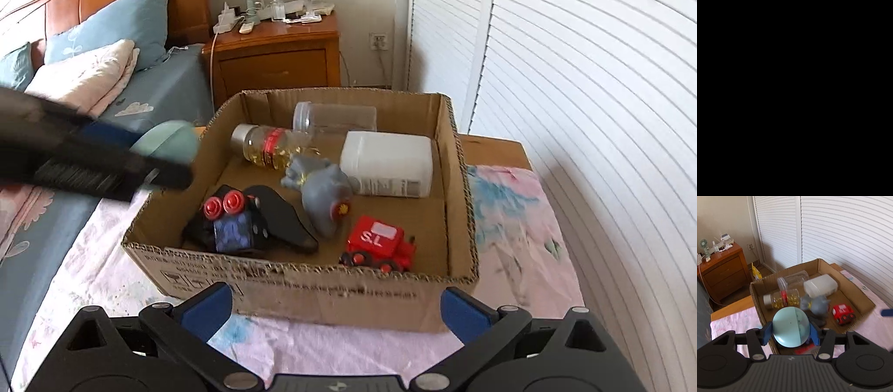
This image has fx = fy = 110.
camera depth of the open cardboard box near (866,300) (millimetres) = 242
the pale blue-green ball near (791,326) depth from viewpoint (millimetres) = 134
lens-to-point (860,265) distance (millimetres) = 459
point (819,216) camera range (millimetres) = 480
estimated 3D distance, the pale blue-green ball near (791,326) to point (773,346) (millimetres) = 76
point (751,309) z distance from camera (millimetres) = 321
larger camera distance point (819,324) or point (728,242) = point (728,242)
point (854,301) camera depth (millimetres) = 289
